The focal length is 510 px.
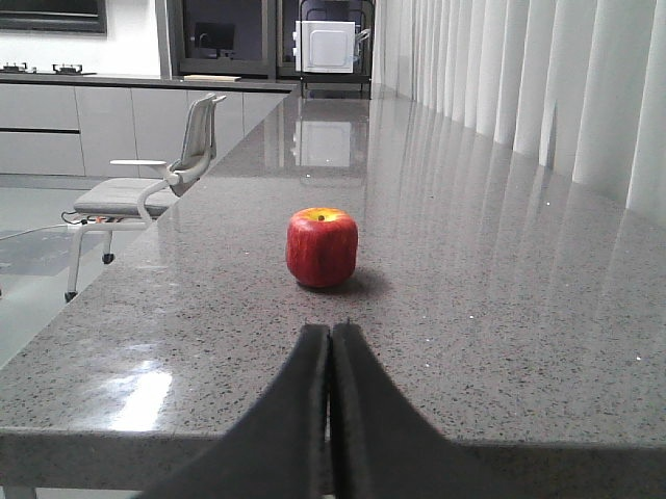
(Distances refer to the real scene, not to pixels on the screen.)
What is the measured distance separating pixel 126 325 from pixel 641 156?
73.7 centimetres

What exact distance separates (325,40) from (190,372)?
2.633 m

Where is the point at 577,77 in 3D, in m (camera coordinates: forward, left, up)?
(0.985, -0.465, 0.295)

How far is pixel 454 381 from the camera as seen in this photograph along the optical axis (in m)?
0.336

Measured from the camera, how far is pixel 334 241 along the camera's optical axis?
0.448 m

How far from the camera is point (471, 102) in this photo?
5.292ft

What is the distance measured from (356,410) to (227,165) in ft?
3.114

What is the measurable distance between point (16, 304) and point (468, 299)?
2343 mm

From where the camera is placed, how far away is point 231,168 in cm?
96.7

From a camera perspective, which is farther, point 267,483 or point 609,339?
point 609,339

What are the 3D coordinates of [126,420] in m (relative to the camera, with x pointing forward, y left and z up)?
(0.291, 0.116, -0.106)

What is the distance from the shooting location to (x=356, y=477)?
0.067 metres

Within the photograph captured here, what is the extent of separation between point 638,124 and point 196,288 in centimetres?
73.9

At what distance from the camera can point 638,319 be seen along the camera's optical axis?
427mm

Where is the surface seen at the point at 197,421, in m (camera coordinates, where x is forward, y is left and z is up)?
(0.291, 0.076, -0.107)

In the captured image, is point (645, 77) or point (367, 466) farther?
point (645, 77)

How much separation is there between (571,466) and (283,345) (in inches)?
7.63

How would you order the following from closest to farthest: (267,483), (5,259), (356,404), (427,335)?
(267,483) → (356,404) → (427,335) → (5,259)

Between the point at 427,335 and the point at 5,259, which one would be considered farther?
the point at 5,259

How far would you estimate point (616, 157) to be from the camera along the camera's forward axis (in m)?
0.855

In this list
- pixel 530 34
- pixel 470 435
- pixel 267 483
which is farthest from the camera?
pixel 530 34

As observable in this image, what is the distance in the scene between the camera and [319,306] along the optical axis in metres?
0.430

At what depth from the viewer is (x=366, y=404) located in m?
0.086
